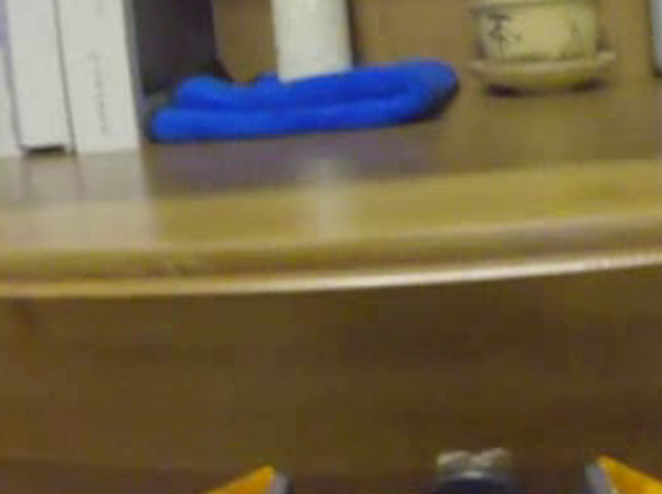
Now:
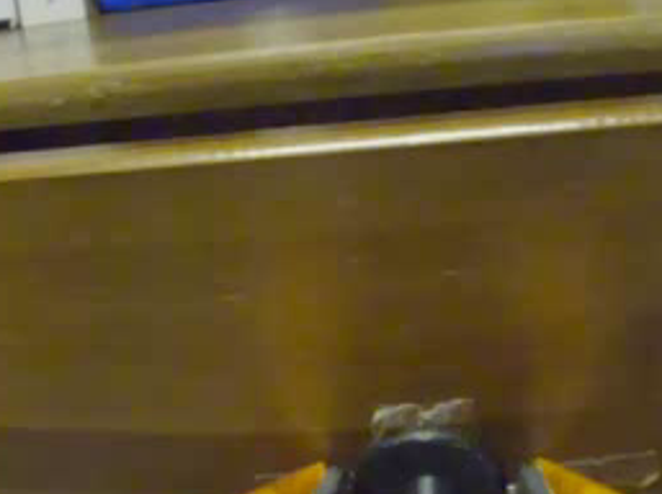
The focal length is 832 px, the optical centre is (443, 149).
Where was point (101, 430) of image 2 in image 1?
out of view
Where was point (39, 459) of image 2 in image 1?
out of view
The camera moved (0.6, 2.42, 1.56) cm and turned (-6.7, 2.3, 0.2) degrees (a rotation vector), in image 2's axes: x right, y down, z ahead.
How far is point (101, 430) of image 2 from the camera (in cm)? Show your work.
Match in image 1: out of view, so can't triangulate
Depth by eye ≈ 15.2 cm
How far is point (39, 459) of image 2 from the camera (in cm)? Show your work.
Match in image 1: out of view, so can't triangulate
Depth by eye ≈ 15.5 cm
